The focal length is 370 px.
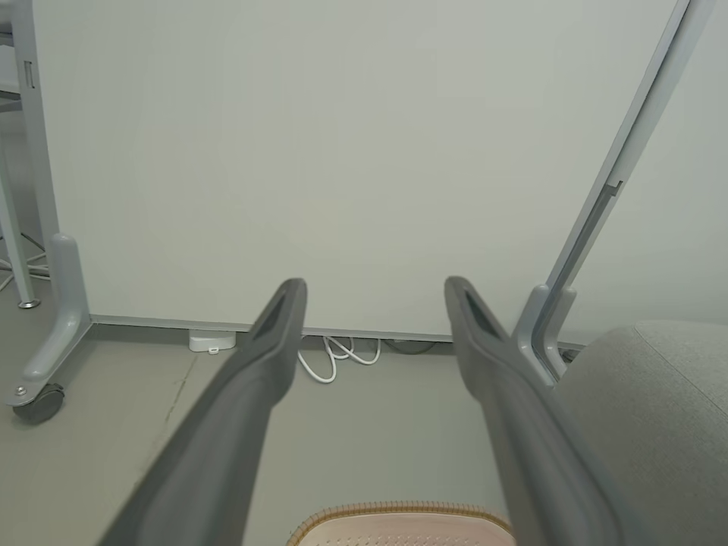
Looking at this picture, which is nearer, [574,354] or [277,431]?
[277,431]

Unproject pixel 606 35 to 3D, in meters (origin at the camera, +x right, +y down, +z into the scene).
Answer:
(0.410, -0.403, 0.572)

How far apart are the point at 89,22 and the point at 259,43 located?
228 millimetres

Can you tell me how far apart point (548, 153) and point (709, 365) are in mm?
428

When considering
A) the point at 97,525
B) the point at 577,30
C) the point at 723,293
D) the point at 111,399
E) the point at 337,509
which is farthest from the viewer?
the point at 723,293

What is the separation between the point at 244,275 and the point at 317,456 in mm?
354

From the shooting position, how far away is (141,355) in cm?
76.7

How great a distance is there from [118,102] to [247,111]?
18.6cm

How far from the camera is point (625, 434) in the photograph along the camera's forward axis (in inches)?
19.20

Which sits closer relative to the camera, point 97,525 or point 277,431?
point 97,525

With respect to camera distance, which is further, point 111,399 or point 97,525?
point 111,399

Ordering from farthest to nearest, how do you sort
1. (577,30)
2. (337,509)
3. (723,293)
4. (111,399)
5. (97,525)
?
(723,293) > (111,399) > (577,30) > (97,525) > (337,509)

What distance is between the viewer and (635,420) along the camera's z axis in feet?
1.570

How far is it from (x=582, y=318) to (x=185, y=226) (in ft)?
3.043

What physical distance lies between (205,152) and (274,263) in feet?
0.747

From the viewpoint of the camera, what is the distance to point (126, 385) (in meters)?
0.700

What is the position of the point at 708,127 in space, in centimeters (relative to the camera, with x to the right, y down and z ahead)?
(69.3, -29.2, 66.7)

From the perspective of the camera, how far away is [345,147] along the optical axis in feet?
2.050

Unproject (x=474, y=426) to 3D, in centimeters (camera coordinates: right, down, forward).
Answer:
(22.8, 31.6, 75.2)

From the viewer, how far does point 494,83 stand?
0.596m

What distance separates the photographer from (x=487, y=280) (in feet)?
2.641

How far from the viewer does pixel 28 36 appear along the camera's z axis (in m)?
0.497

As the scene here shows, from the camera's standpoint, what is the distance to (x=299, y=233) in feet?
2.279
